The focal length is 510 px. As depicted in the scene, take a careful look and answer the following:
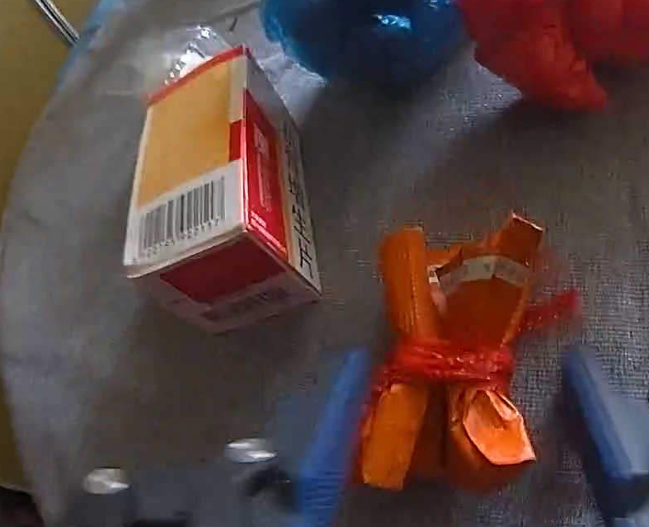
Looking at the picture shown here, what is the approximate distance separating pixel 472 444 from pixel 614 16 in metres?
0.131

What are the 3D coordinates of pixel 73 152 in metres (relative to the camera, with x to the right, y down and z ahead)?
(-0.171, -0.067, 0.304)

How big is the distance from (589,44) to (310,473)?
14.3 centimetres

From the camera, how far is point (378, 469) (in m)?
0.111

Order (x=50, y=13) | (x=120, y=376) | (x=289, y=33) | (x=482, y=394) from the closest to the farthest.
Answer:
(x=482, y=394), (x=289, y=33), (x=120, y=376), (x=50, y=13)

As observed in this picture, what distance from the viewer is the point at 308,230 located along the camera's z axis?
17.7 centimetres

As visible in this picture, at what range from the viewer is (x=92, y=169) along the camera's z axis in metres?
0.280

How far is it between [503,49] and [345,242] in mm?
82

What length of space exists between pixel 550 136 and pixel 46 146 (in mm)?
339

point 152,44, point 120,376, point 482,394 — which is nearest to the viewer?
point 482,394

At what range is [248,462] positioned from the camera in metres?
0.080

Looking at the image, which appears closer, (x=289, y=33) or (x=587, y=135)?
(x=587, y=135)

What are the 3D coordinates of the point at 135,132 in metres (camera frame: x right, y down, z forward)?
(-0.113, -0.071, 0.274)

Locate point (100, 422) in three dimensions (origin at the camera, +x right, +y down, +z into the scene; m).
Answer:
(-0.095, 0.065, 0.188)

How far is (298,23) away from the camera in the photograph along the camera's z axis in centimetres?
16.0

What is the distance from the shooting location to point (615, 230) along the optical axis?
0.129 m

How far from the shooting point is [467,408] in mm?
106

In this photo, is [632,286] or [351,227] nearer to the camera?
[632,286]

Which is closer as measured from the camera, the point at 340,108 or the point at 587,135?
the point at 587,135

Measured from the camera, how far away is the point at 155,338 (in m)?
0.193

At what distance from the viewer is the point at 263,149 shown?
0.524 ft

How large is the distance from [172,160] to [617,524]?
0.152 metres

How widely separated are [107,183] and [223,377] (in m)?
0.150
